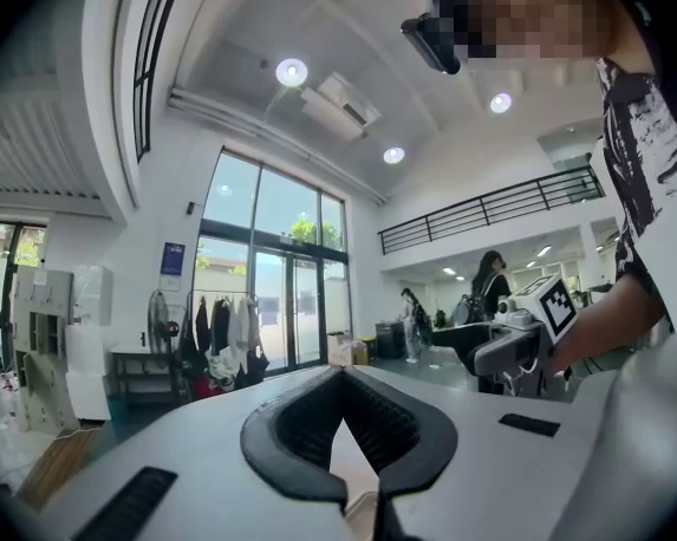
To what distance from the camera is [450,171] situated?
4316mm

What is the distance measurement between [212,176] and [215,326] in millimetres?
2608

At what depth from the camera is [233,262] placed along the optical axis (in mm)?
2931

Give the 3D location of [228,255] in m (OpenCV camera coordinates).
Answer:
(-1.952, -0.278, 2.896)

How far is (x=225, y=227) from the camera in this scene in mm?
2893

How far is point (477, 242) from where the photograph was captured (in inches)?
147.76

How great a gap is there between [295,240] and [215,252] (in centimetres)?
169.6

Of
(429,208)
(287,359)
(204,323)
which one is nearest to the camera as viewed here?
(204,323)

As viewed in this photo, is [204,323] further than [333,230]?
No

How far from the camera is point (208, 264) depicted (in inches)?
103.06

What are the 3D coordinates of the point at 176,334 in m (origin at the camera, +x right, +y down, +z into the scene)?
(-1.693, 0.655, 1.420)

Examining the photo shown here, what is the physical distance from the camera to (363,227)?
5.40 m

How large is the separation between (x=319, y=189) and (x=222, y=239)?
3013 millimetres

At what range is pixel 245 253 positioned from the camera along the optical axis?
312.4 cm

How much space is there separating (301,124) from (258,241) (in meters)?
3.33

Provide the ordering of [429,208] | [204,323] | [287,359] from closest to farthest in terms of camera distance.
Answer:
1. [204,323]
2. [287,359]
3. [429,208]

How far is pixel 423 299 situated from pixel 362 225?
15.854ft

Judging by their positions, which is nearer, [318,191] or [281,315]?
[281,315]

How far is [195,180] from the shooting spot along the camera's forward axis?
7.913 ft

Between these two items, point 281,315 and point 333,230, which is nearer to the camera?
point 281,315

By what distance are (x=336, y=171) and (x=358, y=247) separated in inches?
85.64

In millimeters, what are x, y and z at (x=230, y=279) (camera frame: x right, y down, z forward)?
(-1877, 142, 2850)

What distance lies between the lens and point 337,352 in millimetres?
3599
